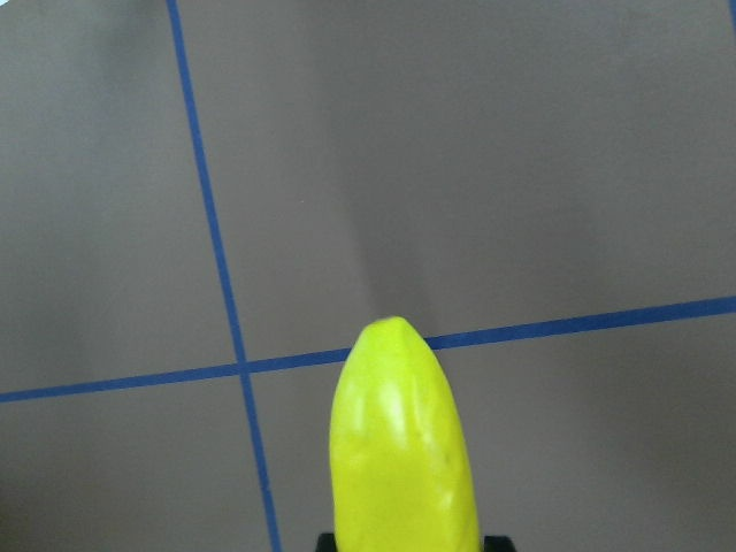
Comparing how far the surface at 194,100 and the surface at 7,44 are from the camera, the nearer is the surface at 194,100.
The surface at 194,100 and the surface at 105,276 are 195 mm apart.
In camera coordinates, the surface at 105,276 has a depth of 519 mm.
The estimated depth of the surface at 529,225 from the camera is 361 mm.
